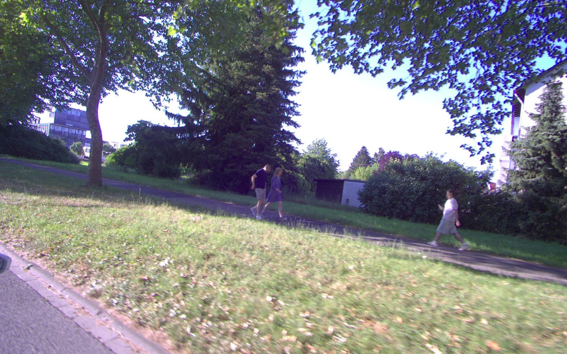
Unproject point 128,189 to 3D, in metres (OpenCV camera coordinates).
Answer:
(-7.82, 0.22, 14.59)

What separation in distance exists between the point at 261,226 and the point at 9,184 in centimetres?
1019

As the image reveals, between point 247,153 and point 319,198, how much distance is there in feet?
26.8

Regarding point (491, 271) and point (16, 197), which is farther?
point (16, 197)

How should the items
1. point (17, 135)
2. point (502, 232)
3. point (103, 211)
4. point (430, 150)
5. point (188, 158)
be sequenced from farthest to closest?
point (17, 135), point (188, 158), point (430, 150), point (502, 232), point (103, 211)

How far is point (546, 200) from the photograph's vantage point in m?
15.9

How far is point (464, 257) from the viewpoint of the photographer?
753 cm

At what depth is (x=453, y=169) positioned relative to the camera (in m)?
18.9

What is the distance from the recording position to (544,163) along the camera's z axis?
16354 millimetres

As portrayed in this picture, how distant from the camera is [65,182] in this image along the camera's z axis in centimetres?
1328

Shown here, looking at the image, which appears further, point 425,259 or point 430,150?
point 430,150

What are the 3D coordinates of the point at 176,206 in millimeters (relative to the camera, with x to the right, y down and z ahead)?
(-3685, 719, 9900)

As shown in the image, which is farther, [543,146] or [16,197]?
[543,146]

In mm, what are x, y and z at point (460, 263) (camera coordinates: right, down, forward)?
(3883, 1671, 6440)

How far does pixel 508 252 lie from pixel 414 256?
4403mm

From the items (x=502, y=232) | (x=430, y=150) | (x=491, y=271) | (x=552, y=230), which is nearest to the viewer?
(x=491, y=271)

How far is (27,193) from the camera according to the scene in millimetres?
8987

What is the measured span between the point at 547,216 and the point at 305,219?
46.1 feet

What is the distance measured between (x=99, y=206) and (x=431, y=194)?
17.8 metres

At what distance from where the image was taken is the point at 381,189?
19179 mm

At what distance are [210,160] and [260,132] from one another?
4.80 meters

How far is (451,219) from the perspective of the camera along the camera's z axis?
845cm

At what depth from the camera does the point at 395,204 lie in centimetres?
1911
